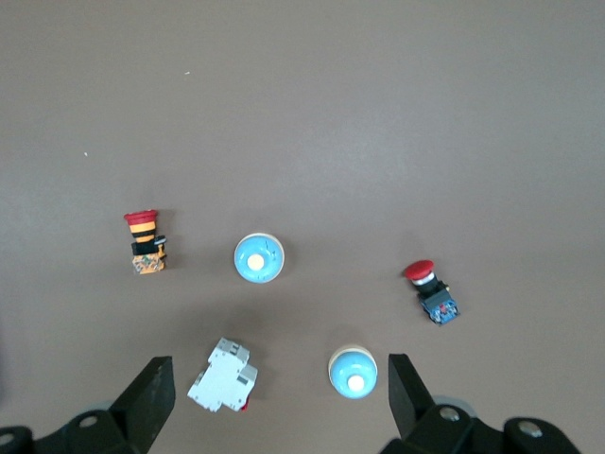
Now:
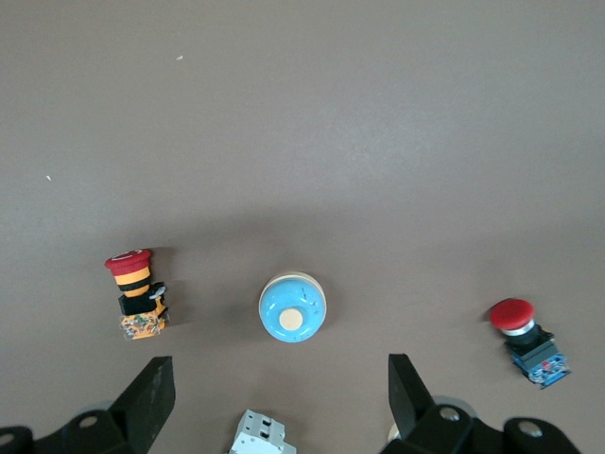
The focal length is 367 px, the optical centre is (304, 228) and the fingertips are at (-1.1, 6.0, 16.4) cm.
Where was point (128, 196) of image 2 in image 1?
[143, 170]
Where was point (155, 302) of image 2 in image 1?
[158, 247]
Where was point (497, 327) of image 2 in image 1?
[409, 279]
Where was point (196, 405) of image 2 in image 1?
[183, 331]
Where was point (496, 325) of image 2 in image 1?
[409, 278]
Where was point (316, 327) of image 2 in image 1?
[275, 273]
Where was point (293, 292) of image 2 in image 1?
[259, 245]
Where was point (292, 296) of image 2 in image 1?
[258, 246]
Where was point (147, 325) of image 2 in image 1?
[151, 264]
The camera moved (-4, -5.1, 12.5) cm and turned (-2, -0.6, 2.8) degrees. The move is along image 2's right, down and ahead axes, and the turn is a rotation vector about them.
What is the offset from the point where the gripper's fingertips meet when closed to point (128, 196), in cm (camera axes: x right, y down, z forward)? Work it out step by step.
Match in image 1: (143, 170)
Lens distortion: small
Without the rotation = (143, 170) rotated by (2, 0.6, -2.8) degrees = (144, 165)
Parallax in y = 165 - 196 = -31 px
Pixels from centre = 165 - 228 = -63 px
Depth = (focal length × move down - pixels from centre × move ahead) / parallax = (367 × (-5.1) - (-63) × 12.5) / (-31) = (-1871.7 - (-787.5)) / (-31) = -1084.2 / (-31) = 35.0 cm
Right of the camera ≈ -17.0 cm
Down from the camera ≈ -3.1 cm
From the fingertips = (right, down, depth) - fingertips = (-17.0, -3.1, 35.0) - (-1.1, 6.0, 16.4) = (-15.9, -9.1, 18.6) cm
Would the fingertips close on that exact spot? no
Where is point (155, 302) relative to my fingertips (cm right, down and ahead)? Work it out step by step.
Match in image 1: (158, 247)
Lens distortion: small
Without the rotation = (158, 247) rotated by (2, 0.6, -2.8) degrees = (163, 241)
Parallax in y = 241 - 302 = -61 px
Pixels from centre = 241 - 228 = 13 px
Depth = (focal length × move down - pixels from centre × move ahead) / parallax = (367 × (-5.1) - 13 × 12.5) / (-61) = (-1871.7 - 162.5) / (-61) = -2034.2 / (-61) = 33.3 cm
Right of the camera = (x - centre x) × depth / focal length = (155 - 304) × 33.3 / 367 = -13.5 cm
Down from the camera = (y - centre y) × depth / focal length = (302 - 228) × 33.3 / 367 = 6.7 cm
From the fingertips = (right, down, depth) - fingertips = (-13.5, 6.7, 33.3) - (-1.1, 6.0, 16.4) = (-12.4, 0.7, 16.9) cm
Would the fingertips close on that exact spot? no
